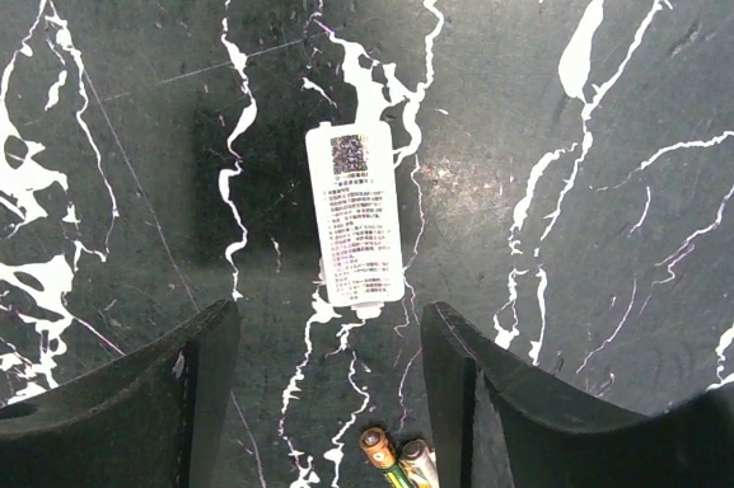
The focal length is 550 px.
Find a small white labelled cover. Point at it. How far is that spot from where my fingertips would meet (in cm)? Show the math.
Where the fingertips would meet: at (326, 312), depth ≈ 14.9 cm
Small white labelled cover: at (355, 214), depth ≈ 16.6 cm
Ahead = object depth - fingertip depth = 16.6 - 14.9 = 1.7 cm
Right of the fingertips ≈ 0.8 cm
Down from the fingertips ≈ -2.7 cm
Total distance = sqrt(ahead^2 + right^2 + down^2) = sqrt(1.7^2 + 0.8^2 + (-2.7)^2) = 3.3 cm
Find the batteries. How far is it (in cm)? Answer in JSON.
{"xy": [398, 468], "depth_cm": 21.3}
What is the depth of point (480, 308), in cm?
18.8
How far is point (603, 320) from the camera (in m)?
0.194
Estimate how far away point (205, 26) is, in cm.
14.1
